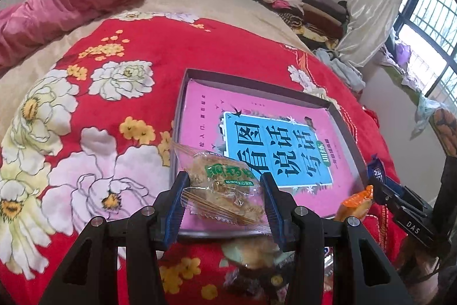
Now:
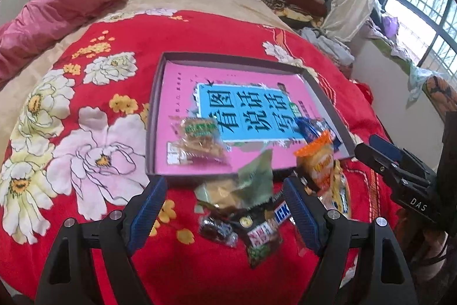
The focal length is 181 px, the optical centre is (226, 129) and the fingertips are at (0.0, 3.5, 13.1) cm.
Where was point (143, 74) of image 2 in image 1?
[161, 91]
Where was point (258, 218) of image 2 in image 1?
[287, 275]
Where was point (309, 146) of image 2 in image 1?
[353, 199]
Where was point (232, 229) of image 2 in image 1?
[260, 286]
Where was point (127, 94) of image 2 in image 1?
[142, 119]
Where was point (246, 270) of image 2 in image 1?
out of view
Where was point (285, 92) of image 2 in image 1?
[312, 128]
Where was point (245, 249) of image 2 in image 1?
[267, 300]
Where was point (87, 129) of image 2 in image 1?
[90, 152]
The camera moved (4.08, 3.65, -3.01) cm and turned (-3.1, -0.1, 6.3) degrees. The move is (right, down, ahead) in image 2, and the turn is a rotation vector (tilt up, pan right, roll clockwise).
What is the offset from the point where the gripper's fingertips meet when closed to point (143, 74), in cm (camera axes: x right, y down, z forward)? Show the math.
Same point in image 1: (161, 91)
Lens distortion: too large to triangulate
Estimated depth ≈ 27.3 cm
Right of the camera ≈ -14.1 cm
Down from the camera ≈ -9.4 cm
From the fingertips = (right, down, depth) − fingertips = (-14.1, -9.4, 27.3) − (0.0, 3.5, 13.1) = (-14.1, -12.9, 14.2) cm
Between the fingers? no
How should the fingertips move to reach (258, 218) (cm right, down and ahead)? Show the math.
Same point in image 1: (287, 275)
Lens distortion: too large to triangulate
Estimated depth ≈ 15.5 cm
Right of the camera ≈ 3.0 cm
Down from the camera ≈ 8.5 cm
From the fingertips = (right, down, depth) − fingertips = (3.0, 8.5, 15.5) − (0.0, 3.5, 13.1) = (3.0, 5.0, 2.4) cm
Between the fingers? no
